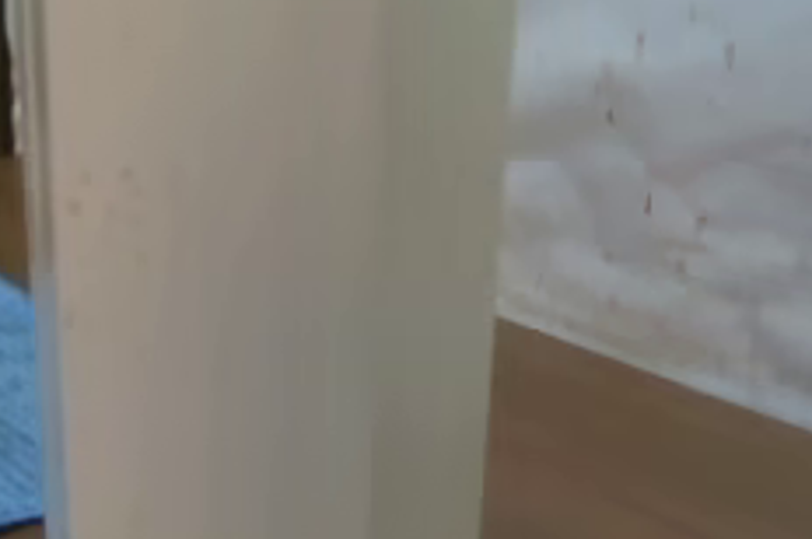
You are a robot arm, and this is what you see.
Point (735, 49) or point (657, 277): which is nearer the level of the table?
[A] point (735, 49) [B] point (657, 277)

B

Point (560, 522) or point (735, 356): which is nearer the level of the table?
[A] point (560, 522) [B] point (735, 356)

A

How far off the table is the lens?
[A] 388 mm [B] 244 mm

B

